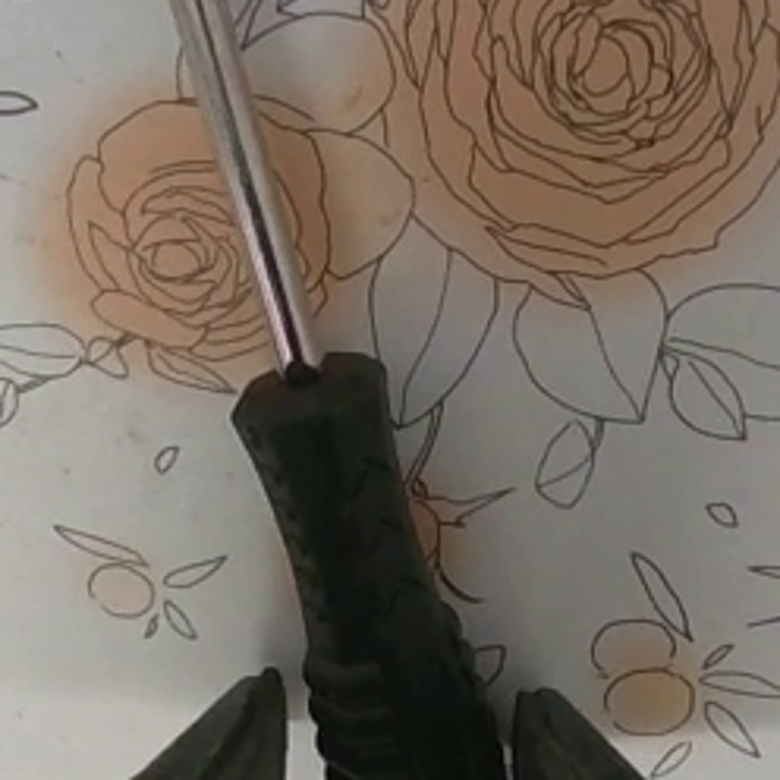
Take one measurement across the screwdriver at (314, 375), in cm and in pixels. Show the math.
True size ≈ 1.4 cm
Endpoints: (239, 399), (374, 358)
Size in pixels = √((374 − 239)² + (399 − 358)²) = 141 px
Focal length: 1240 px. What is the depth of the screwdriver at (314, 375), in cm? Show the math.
Distance = focal length × true size / size in pixels = 1240 × 1.4 / 141 = 12.3 cm
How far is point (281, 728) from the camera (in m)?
0.141
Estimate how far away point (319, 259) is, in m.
0.123
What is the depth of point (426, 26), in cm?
11.1
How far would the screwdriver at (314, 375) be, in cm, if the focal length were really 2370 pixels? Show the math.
Distance = focal length × true size / size in pixels = 2370 × 1.4 / 141 = 23.5 cm
